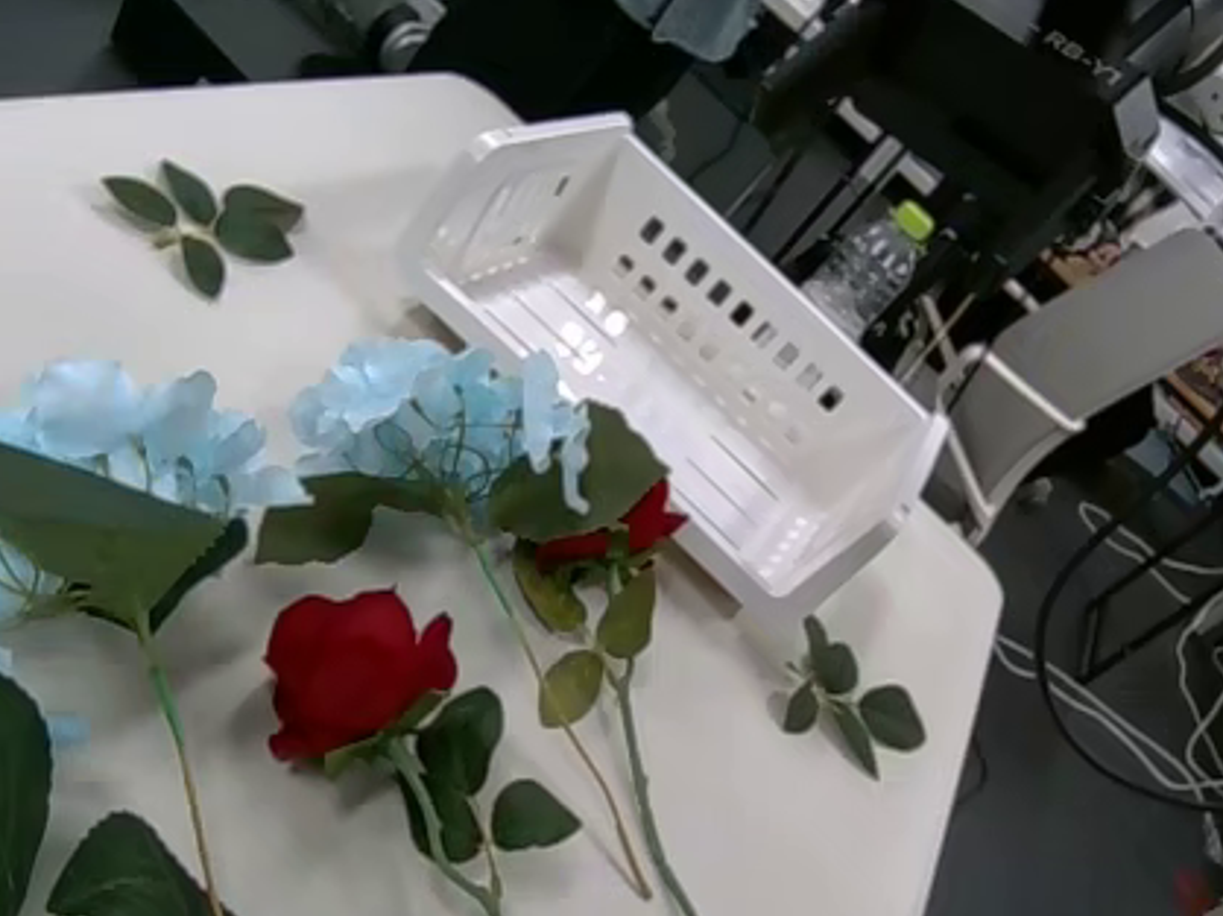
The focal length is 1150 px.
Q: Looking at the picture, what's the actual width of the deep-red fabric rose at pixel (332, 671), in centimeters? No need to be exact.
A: It's about 7 centimeters across.
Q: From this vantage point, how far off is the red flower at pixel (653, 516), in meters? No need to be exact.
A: Somewhere near 0.65 meters.
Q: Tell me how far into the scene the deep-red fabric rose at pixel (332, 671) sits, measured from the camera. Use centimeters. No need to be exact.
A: It's roughly 47 centimeters from the lens.
